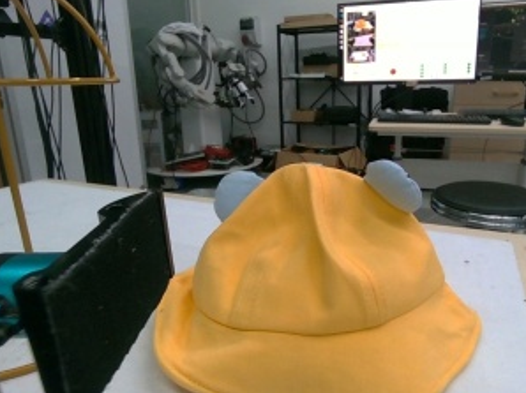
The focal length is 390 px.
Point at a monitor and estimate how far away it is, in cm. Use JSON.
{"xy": [408, 37], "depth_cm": 170.4}
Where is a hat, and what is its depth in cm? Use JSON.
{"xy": [315, 307], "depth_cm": 22.1}
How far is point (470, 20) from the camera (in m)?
1.62
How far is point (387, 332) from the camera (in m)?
0.22
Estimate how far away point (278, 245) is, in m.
0.26
